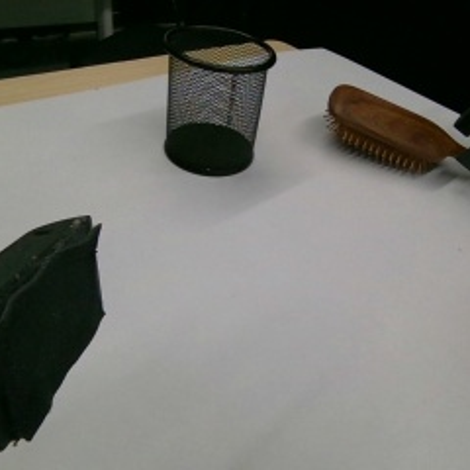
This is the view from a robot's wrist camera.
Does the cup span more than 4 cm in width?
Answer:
yes
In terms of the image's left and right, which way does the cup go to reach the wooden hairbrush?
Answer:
right
